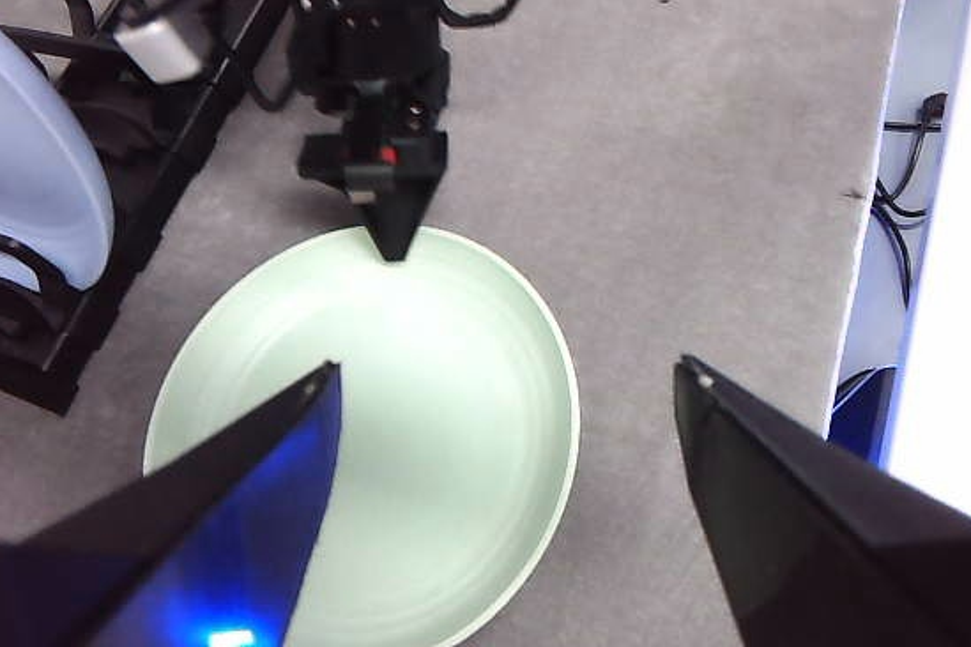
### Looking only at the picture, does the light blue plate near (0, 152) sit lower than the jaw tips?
no

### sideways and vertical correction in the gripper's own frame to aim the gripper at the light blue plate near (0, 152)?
10.0 inches to the left; 1.4 inches down

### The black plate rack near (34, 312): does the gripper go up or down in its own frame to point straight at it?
down

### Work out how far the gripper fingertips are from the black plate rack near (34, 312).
roughly 15.2 inches

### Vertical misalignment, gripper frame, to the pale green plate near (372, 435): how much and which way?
6.3 inches down

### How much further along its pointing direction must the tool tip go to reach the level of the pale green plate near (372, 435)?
roughly 8.3 inches

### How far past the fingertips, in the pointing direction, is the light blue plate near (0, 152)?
roughly 10.9 inches

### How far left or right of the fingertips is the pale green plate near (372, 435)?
2.6 inches to the left

